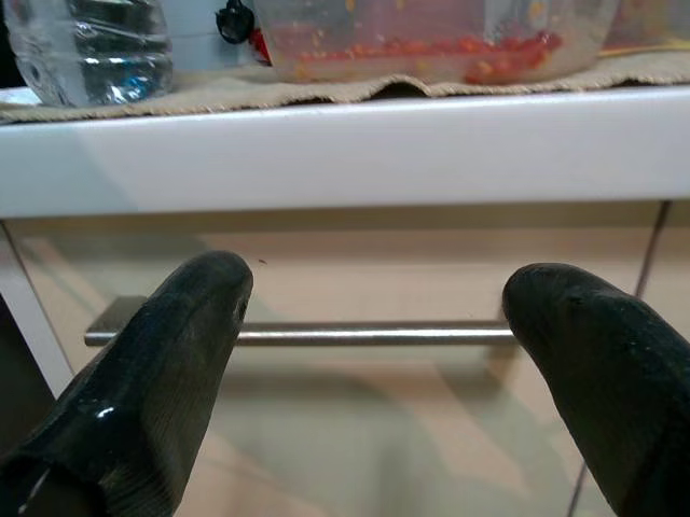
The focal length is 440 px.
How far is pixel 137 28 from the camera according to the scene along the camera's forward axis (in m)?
0.19

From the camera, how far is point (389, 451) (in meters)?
0.24

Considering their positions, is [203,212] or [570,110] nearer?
[570,110]

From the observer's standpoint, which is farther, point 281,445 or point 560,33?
point 281,445

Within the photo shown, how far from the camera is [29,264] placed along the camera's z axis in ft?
0.64

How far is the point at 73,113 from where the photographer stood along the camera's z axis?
0.16 meters

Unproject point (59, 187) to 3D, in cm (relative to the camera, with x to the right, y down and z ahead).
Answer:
(-11.0, -2.6, 16.5)

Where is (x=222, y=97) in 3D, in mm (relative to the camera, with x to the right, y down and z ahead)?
(-46, -60, 162)

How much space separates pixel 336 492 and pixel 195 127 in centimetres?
22.1

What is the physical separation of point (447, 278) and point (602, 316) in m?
0.11

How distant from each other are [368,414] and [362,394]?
1.5 centimetres

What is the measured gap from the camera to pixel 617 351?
67mm

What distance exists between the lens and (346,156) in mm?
150

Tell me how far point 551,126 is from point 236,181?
4.38 inches

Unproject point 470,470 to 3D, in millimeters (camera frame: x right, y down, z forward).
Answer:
(72, 121, 239)

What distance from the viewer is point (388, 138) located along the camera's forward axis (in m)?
0.15

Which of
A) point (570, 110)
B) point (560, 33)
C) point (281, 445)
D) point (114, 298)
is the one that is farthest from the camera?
point (281, 445)

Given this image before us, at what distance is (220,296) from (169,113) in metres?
0.10

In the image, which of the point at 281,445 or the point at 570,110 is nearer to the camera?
the point at 570,110

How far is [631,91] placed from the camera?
0.14 m

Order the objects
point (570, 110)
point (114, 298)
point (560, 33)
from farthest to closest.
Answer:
point (114, 298) > point (560, 33) > point (570, 110)

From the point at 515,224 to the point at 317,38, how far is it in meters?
0.13

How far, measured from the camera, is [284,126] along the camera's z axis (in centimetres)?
14.7
